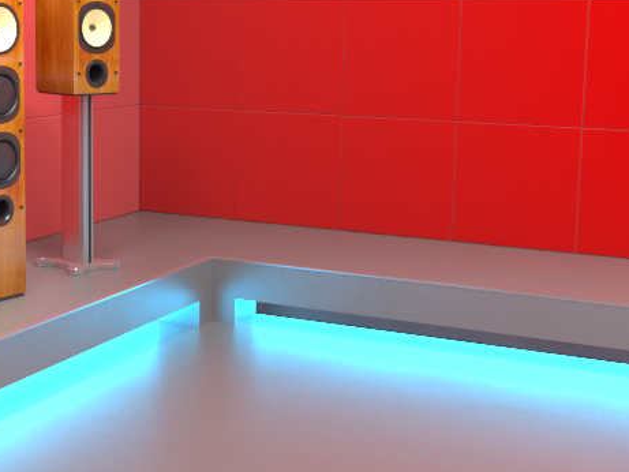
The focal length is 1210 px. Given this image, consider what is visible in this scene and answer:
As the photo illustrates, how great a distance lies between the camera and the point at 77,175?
4290 millimetres

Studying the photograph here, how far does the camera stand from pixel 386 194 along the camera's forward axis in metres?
5.18

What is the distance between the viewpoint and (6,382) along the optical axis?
346 cm

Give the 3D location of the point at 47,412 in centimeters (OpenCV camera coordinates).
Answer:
(-79, 52, 356)

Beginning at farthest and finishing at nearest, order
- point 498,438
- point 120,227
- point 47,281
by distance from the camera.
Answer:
point 120,227 → point 47,281 → point 498,438

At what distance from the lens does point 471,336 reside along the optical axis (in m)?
4.51

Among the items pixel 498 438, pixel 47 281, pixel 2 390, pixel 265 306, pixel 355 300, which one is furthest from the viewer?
pixel 265 306

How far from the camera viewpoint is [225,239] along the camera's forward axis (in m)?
5.01

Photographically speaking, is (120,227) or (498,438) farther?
(120,227)

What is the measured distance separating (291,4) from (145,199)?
1165 millimetres

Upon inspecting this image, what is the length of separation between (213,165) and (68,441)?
2.32m

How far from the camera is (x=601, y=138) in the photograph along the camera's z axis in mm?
4809

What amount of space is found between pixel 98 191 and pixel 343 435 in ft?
7.32

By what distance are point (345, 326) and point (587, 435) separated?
130 cm

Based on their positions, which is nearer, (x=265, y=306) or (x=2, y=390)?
(x=2, y=390)

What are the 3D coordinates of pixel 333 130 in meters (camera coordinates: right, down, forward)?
(0.08, -0.46, 5.22)

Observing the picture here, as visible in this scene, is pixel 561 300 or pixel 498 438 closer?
pixel 498 438

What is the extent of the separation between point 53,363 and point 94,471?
2.10 feet

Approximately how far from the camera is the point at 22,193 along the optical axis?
3.86 m

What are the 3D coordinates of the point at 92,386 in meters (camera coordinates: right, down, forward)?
(-0.71, 0.48, 3.82)

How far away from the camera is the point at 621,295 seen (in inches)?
166

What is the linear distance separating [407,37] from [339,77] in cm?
34

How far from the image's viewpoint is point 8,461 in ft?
10.4
